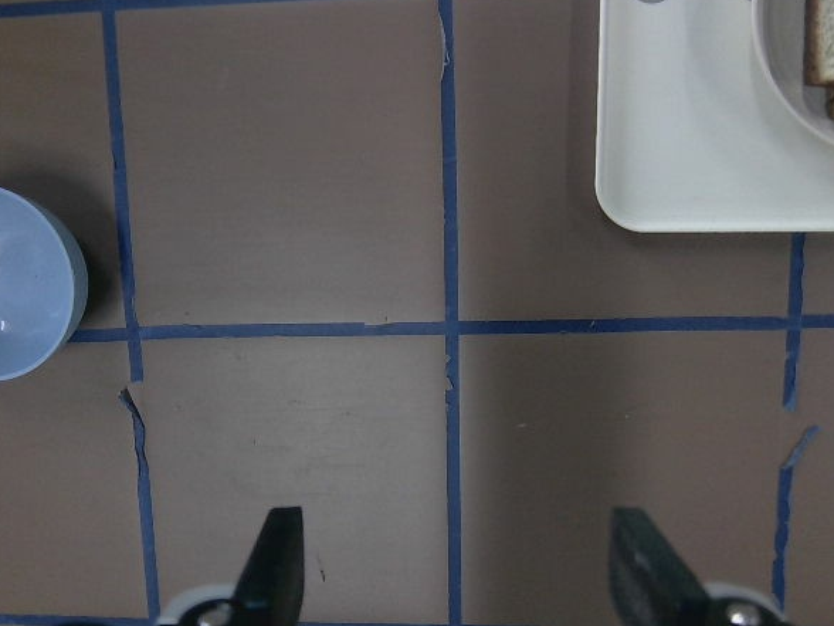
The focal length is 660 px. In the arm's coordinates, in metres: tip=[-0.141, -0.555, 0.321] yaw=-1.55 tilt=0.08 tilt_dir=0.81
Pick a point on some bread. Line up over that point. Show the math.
Bread: at (829, 6)
Going straight down, the gripper lands at: (449, 354)
Offset right in the image ≈ 0.247 m
Offset up in the image ≈ 0.226 m
Image right, in the arm's axes = (cos(yaw), sin(yaw)) = (cos(-1.55), sin(-1.55)) = (0.021, -1.000)
Image up, in the arm's axes = (-sin(yaw), cos(yaw)) = (1.000, 0.021)
Move = offset right × image right + offset up × image up = 0.247 × (0.021, -1.000) + 0.226 × (1.000, 0.021) = (0.231, -0.242) m
New position = tip + move = (-0.141, -0.555) + (0.231, -0.242) = (0.090, -0.797) m
Length of the move = √(0.231² + (-0.242)²) = 0.335 m
Already lined up (within 0.02 m)? 0.335 ≥ 0.02, so no
